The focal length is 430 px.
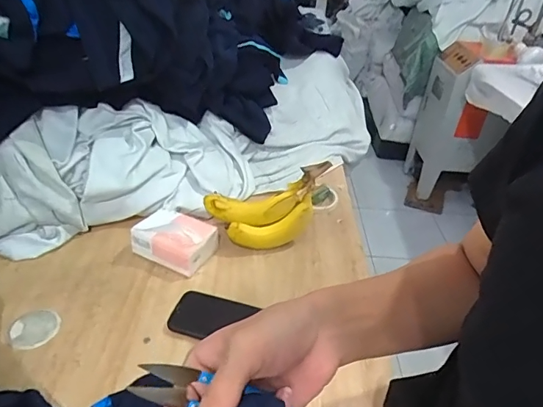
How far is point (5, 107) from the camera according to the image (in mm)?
719

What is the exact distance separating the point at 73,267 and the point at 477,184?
0.64 metres

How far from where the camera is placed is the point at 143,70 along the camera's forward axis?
2.449 ft

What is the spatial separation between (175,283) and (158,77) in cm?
37.6

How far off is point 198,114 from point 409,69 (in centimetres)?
183.1

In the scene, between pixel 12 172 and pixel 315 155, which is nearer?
pixel 12 172

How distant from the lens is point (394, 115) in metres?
2.80

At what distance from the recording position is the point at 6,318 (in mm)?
619

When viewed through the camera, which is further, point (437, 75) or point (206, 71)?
point (437, 75)

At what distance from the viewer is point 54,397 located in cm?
52.3

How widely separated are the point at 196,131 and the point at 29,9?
0.37 metres

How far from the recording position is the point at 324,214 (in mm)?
876

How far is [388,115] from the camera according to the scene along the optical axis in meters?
2.81

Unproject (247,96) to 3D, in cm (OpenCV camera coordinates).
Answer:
(-5.6, -25.3, 101.4)

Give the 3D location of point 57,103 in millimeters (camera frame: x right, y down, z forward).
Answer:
(-386, -181, 773)

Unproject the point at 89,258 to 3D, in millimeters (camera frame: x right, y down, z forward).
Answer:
(-317, 95, 744)

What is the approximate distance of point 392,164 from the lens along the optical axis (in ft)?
8.81

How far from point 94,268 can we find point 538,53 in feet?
6.80

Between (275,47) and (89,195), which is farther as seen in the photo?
(275,47)

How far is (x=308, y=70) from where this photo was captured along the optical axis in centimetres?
121.1

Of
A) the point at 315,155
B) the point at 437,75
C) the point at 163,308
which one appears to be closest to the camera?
the point at 163,308

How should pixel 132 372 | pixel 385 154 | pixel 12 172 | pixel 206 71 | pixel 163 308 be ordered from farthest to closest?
1. pixel 385 154
2. pixel 206 71
3. pixel 12 172
4. pixel 163 308
5. pixel 132 372

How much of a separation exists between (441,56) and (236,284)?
6.797 feet
